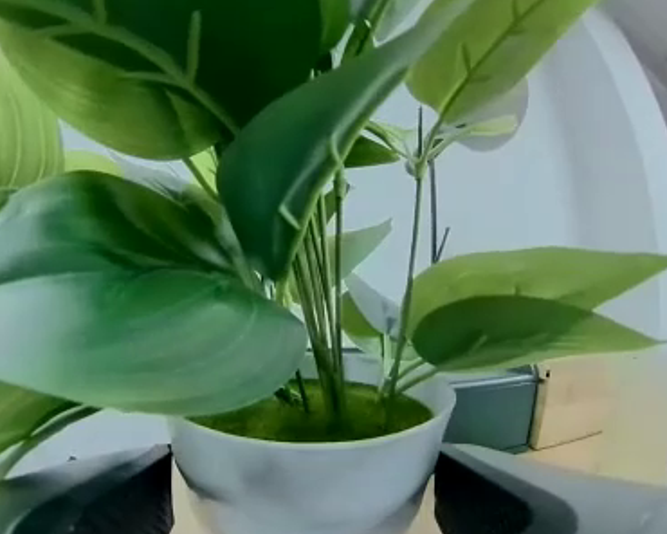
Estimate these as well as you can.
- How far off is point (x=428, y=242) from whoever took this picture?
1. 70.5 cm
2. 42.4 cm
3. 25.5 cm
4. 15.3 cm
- 1. 70.5 cm
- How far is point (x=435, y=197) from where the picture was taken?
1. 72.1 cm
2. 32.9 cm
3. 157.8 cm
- 1. 72.1 cm
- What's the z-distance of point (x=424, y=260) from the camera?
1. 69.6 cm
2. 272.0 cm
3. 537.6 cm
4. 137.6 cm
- 1. 69.6 cm
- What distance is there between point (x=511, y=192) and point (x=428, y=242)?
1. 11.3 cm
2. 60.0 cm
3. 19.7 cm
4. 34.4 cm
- 4. 34.4 cm
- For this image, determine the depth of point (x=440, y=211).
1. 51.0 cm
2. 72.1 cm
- 2. 72.1 cm
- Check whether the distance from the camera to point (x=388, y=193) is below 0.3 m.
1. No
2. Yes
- 1. No
